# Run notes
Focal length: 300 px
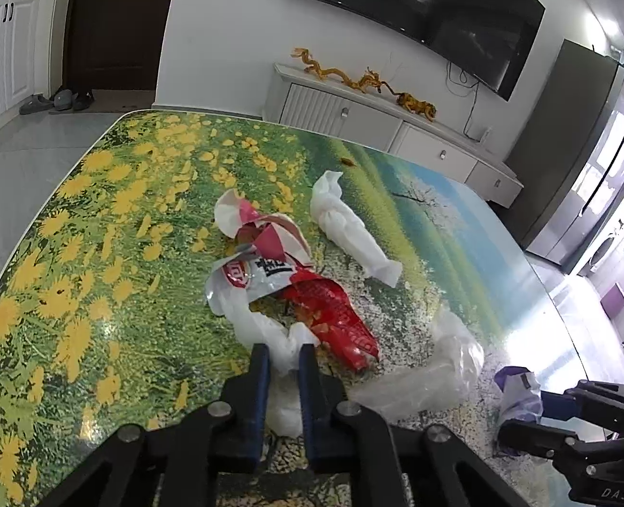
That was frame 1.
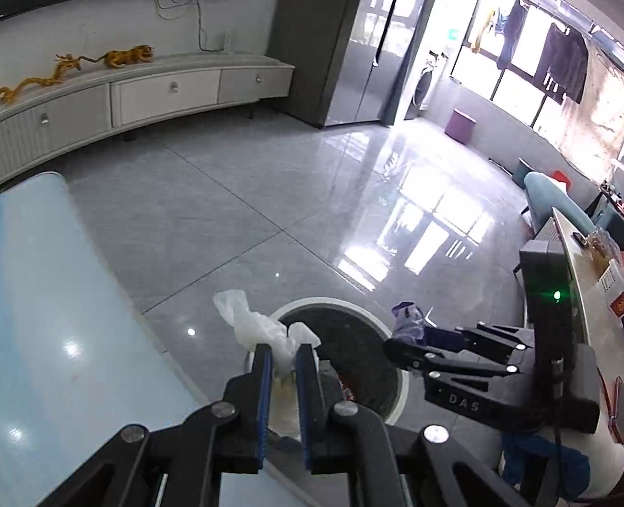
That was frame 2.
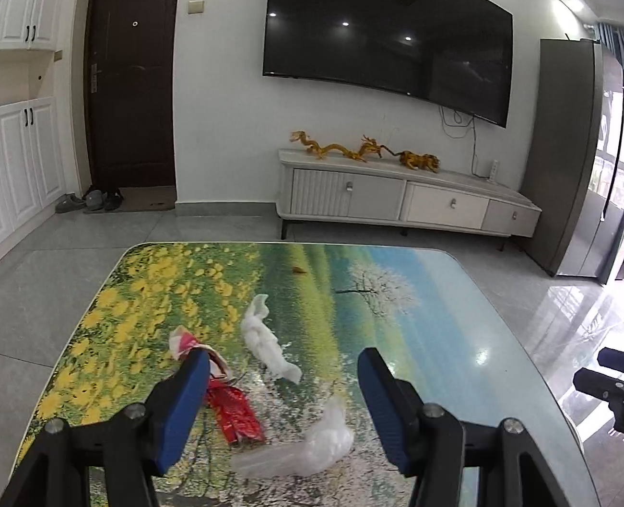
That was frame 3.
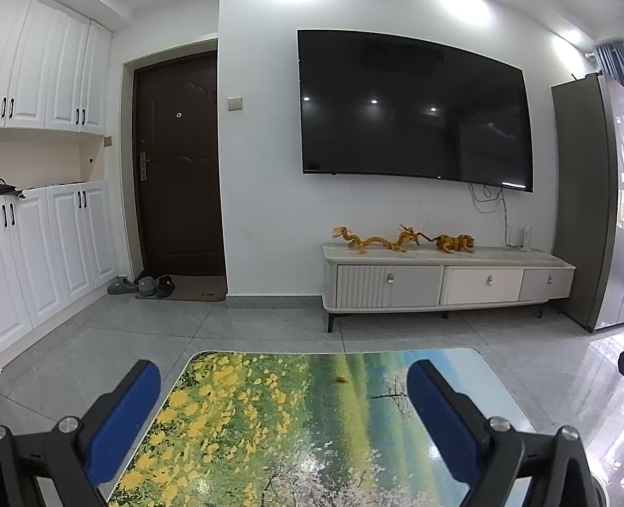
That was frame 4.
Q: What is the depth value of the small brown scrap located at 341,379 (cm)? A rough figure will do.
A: 47 cm
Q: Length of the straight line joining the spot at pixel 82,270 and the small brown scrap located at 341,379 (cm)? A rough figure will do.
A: 214 cm
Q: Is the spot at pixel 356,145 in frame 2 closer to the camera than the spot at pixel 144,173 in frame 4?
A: yep
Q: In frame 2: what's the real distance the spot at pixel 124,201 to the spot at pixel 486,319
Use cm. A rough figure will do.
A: 145 cm
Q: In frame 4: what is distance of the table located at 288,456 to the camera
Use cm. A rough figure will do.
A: 31 cm
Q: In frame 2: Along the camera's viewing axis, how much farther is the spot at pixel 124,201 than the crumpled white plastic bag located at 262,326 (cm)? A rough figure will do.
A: 77 cm
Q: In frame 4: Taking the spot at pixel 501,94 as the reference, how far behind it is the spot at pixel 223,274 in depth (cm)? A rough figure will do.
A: 96 cm
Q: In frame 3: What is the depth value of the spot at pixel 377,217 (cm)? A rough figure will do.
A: 152 cm
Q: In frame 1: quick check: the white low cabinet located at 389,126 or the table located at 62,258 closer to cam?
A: the table
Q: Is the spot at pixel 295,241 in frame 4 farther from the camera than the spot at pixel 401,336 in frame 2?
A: yep
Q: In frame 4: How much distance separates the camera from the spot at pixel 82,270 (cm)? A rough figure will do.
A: 170 cm
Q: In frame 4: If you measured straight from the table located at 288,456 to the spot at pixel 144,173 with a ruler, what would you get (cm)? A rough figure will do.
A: 257 cm
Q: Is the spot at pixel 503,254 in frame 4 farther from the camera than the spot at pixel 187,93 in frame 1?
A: yep
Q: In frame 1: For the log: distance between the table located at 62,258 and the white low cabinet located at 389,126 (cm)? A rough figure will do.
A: 147 cm
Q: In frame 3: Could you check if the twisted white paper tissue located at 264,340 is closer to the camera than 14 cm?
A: nope
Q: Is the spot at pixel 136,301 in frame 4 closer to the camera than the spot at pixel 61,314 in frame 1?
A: nope
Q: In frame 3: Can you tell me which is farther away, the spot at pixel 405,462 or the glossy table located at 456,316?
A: the glossy table located at 456,316
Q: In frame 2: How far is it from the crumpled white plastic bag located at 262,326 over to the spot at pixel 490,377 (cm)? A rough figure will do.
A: 15 cm
